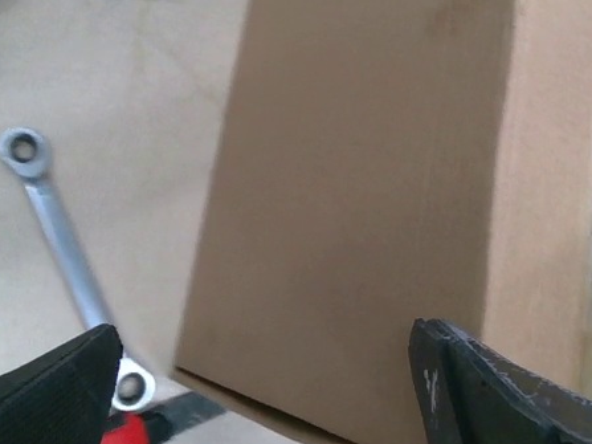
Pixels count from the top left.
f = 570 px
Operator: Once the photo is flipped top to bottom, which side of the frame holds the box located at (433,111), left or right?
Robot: right
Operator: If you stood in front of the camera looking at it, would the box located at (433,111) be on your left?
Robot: yes
